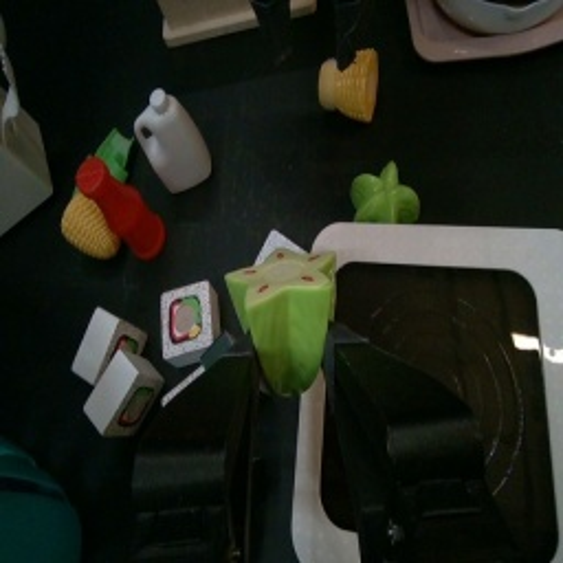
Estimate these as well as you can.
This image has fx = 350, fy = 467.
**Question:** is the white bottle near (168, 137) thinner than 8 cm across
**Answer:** yes

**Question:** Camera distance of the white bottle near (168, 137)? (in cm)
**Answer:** The camera sees the white bottle near (168, 137) at a depth of 23.2 cm.

